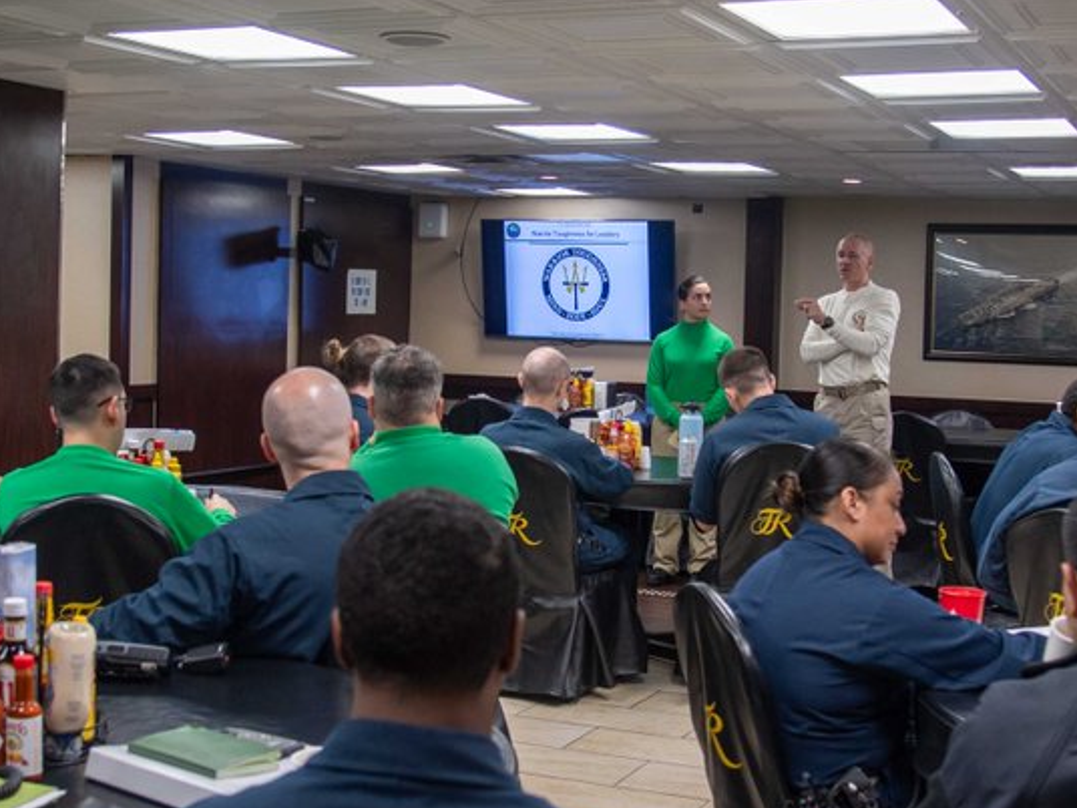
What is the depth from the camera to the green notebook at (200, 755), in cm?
207.6
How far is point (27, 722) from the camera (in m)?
2.070
